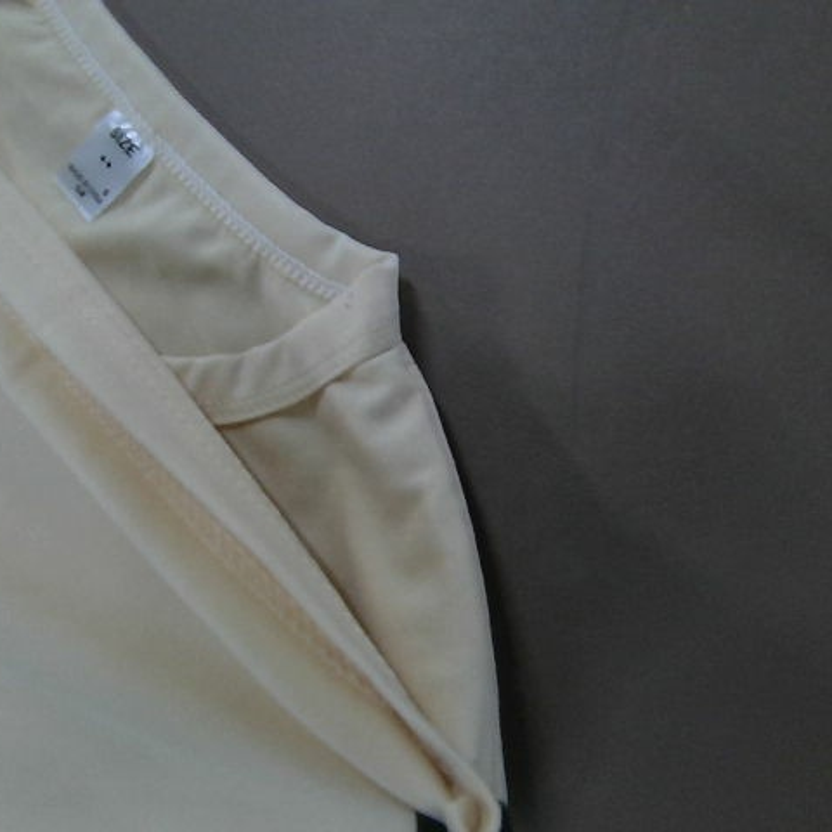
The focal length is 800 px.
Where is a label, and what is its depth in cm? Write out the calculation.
Location: (115, 155)
Opposite edges: (70, 199), (135, 130)
Span in the image = sqrt((135 - 70)^2 + (199 - 130)^2) = 95 px
Physical span ≈ 2.6 cm
Depth = focal length * physical span / span in the image = 800 * 2.6 / 95 = 21.9 cm
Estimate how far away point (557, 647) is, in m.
0.179
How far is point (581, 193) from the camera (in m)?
0.181
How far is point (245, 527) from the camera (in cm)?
18.9
